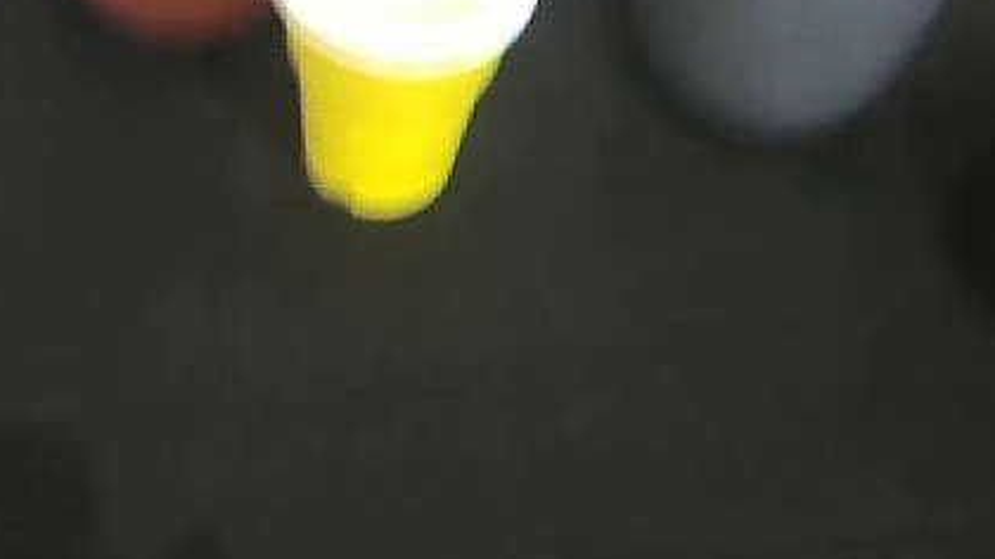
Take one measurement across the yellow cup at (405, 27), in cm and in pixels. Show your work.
True size ≈ 6.2 cm
Opposite edges: (283, 27), (524, 27)
Apparent size = 524 − 283 = 241 px
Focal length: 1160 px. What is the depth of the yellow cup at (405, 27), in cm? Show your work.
Depth = focal length × true size / apparent size = 1160 × 6.2 / 241 = 29.8 cm
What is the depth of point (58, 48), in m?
0.383
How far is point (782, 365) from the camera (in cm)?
34.3
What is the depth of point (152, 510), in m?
0.310
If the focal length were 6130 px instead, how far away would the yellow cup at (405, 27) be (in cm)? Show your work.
Depth = focal length × true size / apparent size = 6130 × 6.2 / 241 = 157.7 cm
